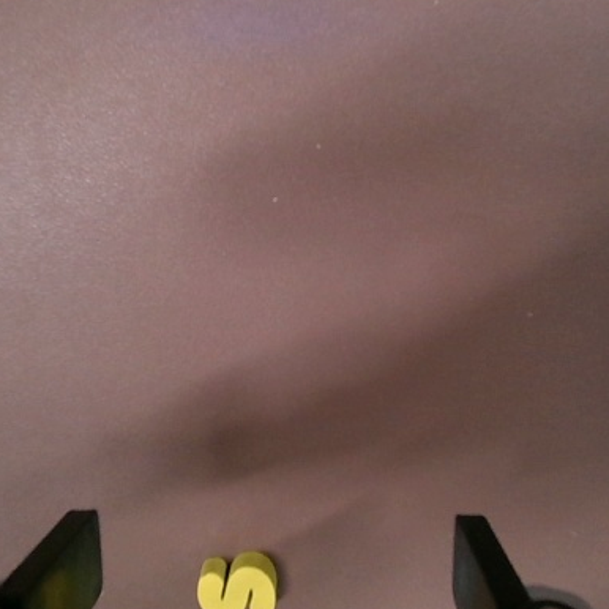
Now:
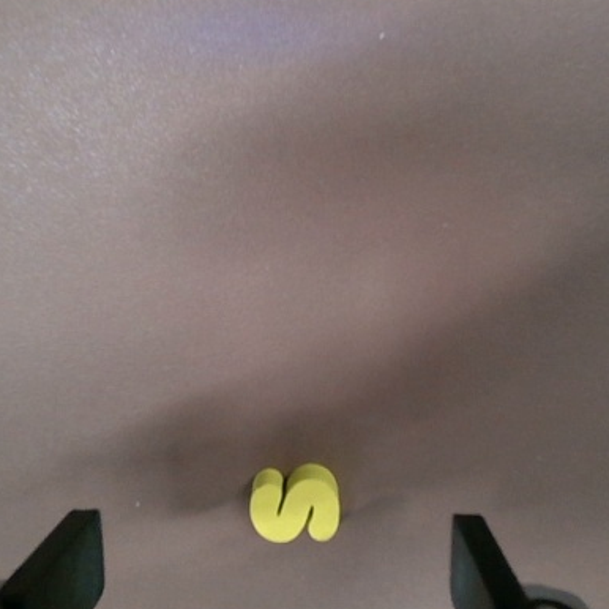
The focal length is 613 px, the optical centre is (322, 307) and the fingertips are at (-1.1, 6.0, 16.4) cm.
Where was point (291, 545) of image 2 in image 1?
out of view
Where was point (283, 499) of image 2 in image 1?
[225, 585]
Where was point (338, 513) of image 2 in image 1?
[274, 593]
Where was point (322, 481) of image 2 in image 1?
[258, 568]
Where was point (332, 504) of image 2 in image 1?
[267, 587]
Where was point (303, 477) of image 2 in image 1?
[243, 564]
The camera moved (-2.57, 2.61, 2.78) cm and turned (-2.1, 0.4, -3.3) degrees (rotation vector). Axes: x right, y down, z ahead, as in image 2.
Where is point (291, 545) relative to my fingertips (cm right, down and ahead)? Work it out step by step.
In image 1: out of view, so can't triangulate
Estimated depth ≈ 17.9 cm
Right of the camera = (x − centre x) × depth ÷ focal length = (291 − 322) × 17.9 ÷ 613 = -0.9 cm
Down from the camera = (y − centre y) × depth ÷ focal length = (545 − 307) × 17.9 ÷ 613 = 6.9 cm
Offset = (right, down, depth) − fingertips = (-0.9, 6.9, 17.9) − (-1.1, 6.0, 16.4) = (0.2, 0.9, 1.5) cm
Would closing now pinch that exact spot? maybe
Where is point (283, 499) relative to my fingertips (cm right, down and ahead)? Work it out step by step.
In image 1: (225, 585)
Lens distortion: small
Without the rotation = (225, 585) rotated by (2.1, -0.4, 3.3) degrees = (207, 553)
Disparity in x = 207 − 283 = -76 px
Pixels from centre = 207 − 322 = -115 px
Depth = (focal length × move right − pixels from centre × move ahead) ÷ disparity = (613 × (-2.57) − (-115) × 2.78) ÷ (-76) = (-1575.41 − (-319.7)) ÷ (-76) = -1255.71 ÷ (-76) = 16.5 cm
Right of the camera = (x − centre x) × depth ÷ focal length = (283 − 322) × 16.5 ÷ 613 = -1.0 cm
Down from the camera = (y − centre y) × depth ÷ focal length = (499 − 307) × 16.5 ÷ 613 = 5.2 cm
Offset = (right, down, depth) − fingertips = (-1.0, 5.2, 16.5) − (-1.1, 6.0, 16.4) = (0.1, -0.8, 0.1) cm
Would closing now pinch that exact spot? yes
